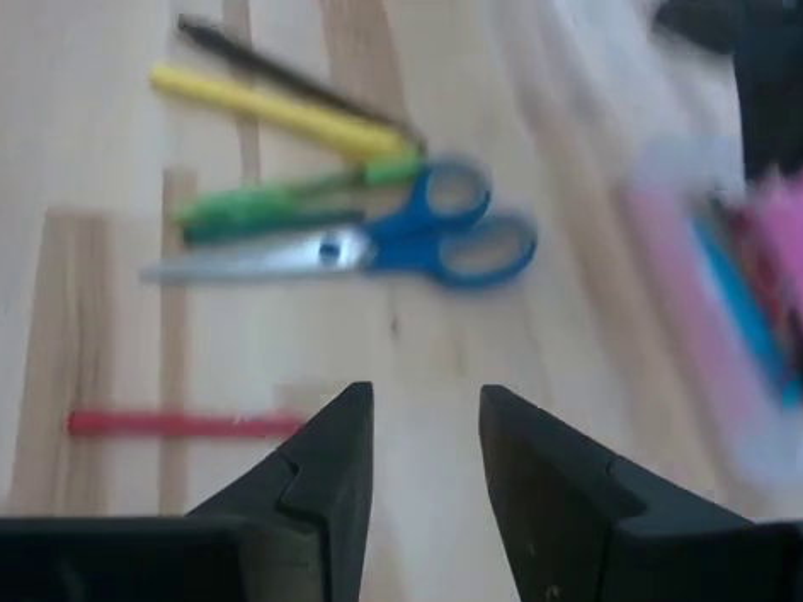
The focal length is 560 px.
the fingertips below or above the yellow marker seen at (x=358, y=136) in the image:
below
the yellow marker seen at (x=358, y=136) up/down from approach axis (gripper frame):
up 3.8 cm
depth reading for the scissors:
27.3 cm
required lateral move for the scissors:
right
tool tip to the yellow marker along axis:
20.3 cm
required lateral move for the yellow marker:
left
